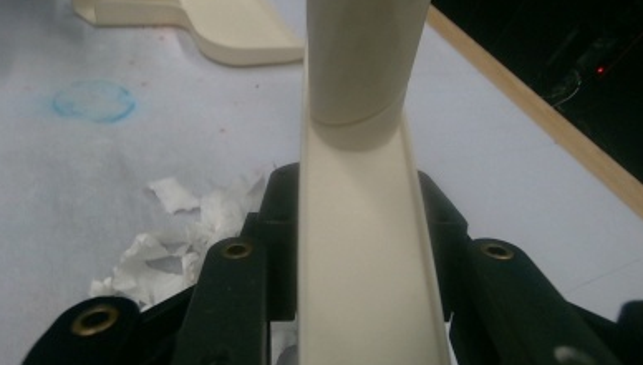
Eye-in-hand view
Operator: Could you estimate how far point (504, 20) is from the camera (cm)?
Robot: 140.2 cm
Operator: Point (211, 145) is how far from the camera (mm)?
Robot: 238 mm
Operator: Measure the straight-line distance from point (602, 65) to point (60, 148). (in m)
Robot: 2.025 m
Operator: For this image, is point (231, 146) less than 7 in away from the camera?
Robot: No
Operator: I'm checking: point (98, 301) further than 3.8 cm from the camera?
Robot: Yes
